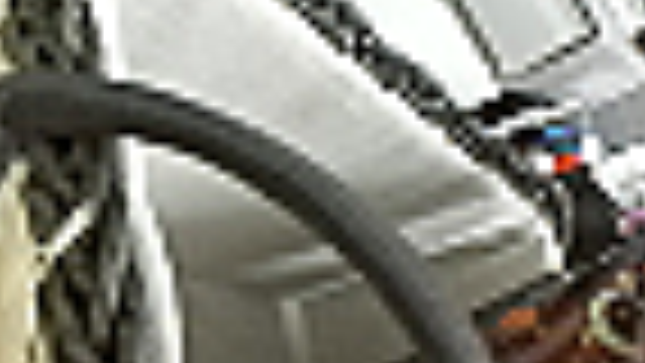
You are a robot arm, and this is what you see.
| lens-to-point x=122, y=113 distance | 4.6 inches |
| camera-to-point x=404, y=267 distance | 4.3 inches |
| camera-nearest of point x=249, y=140 and point x=286, y=86 | point x=249, y=140 |
| distance from point x=295, y=58 to point x=122, y=113 | 4.4 inches |
